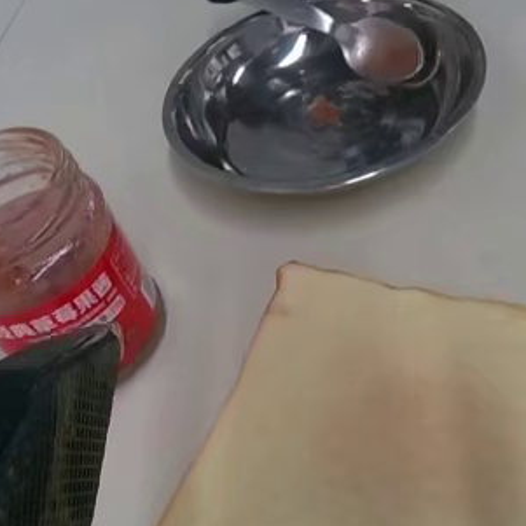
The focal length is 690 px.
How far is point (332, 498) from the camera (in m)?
0.191
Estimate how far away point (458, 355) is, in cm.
21.2
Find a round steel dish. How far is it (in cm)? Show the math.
Pixel: (264, 109)
Edge pixels: (170, 142), (480, 45)
Span in pixels = sqrt((480 - 170)^2 + (142 - 45)^2) = 325 px
Real span ≈ 13.6 cm
Distance = focal length * real span / span in pixels = 690 * 13.6 / 325 = 28.9 cm
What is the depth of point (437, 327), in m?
0.220
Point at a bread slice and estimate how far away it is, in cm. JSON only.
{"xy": [413, 467], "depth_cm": 19.3}
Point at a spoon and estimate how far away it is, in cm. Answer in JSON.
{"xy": [381, 51], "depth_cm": 31.4}
